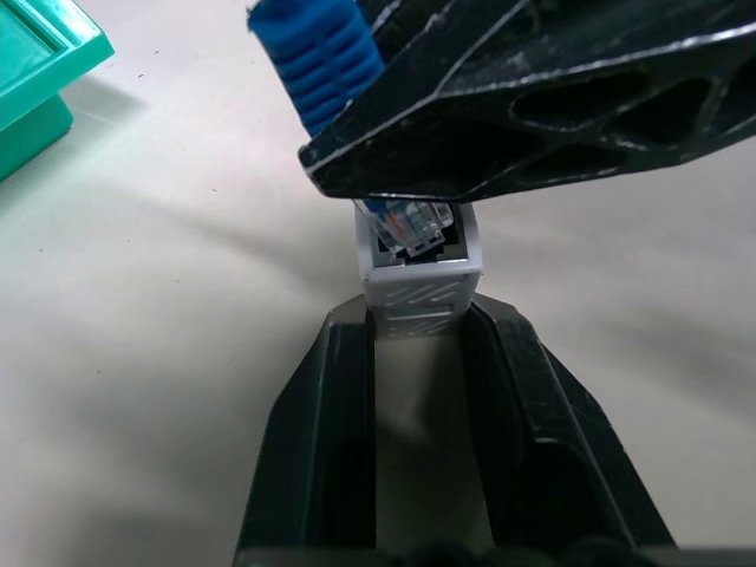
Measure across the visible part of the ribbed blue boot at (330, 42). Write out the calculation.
Real size ≈ 1.2 cm
Opposite edges: (277, 73), (366, 23)
Apparent size = sqrt((366 - 277)^2 + (73 - 23)^2) = 102 px
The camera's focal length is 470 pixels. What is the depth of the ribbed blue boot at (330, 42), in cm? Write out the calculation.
Distance = focal length * real size / apparent size = 470 * 1.2 / 102 = 5.5 cm
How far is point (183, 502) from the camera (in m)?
0.089
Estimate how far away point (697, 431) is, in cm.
8.9
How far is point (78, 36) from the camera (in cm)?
13.9
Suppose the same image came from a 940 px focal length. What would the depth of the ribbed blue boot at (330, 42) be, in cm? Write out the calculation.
Distance = focal length * real size / apparent size = 940 * 1.2 / 102 = 11.1 cm
